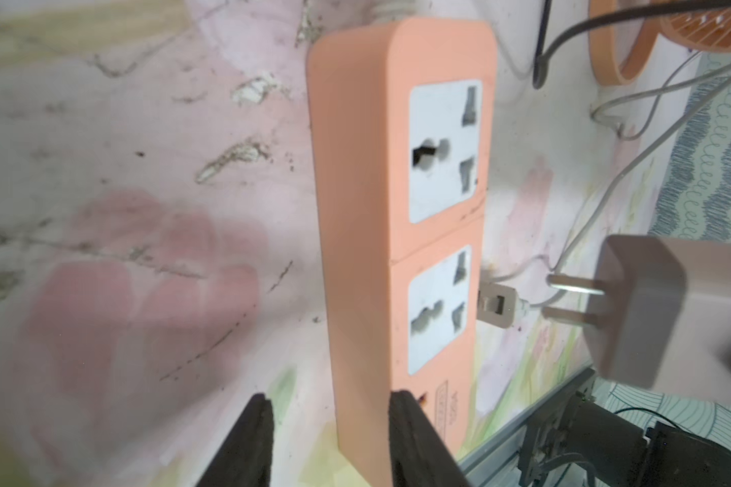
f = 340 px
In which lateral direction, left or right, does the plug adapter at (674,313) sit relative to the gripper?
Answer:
right
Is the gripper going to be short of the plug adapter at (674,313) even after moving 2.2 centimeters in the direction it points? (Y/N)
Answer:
N
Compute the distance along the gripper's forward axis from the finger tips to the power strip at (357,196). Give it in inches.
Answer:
0.9
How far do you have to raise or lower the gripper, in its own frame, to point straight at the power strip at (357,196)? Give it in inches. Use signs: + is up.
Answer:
2.0
